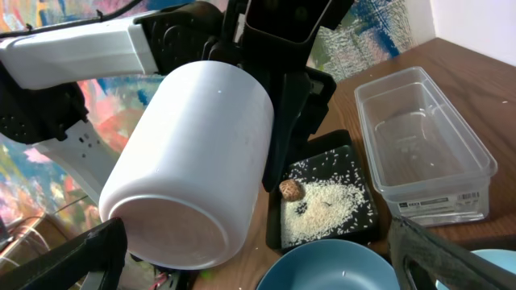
Expressed in the hand's own frame, the displacement to the small light-blue bowl at (330, 264) is 10.7 cm right, 24.4 cm down and 19.9 cm forward.
